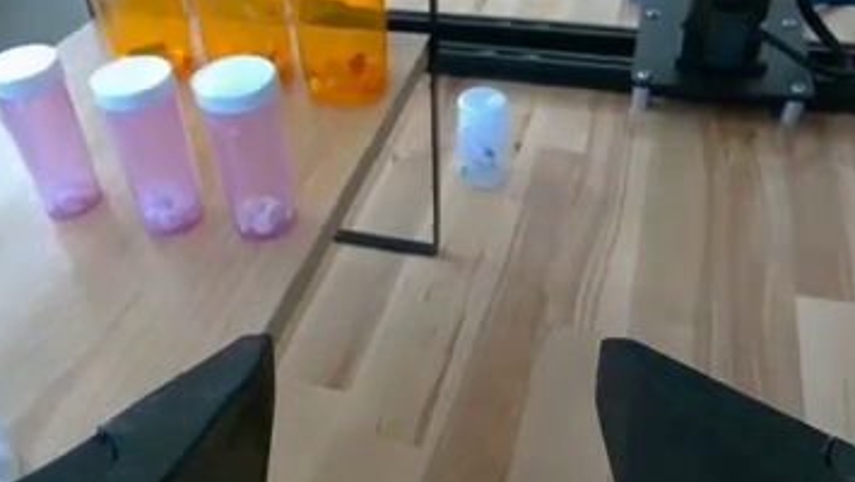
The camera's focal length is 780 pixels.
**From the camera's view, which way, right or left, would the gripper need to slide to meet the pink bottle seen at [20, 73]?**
left

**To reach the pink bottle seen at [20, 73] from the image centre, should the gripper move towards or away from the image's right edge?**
away from

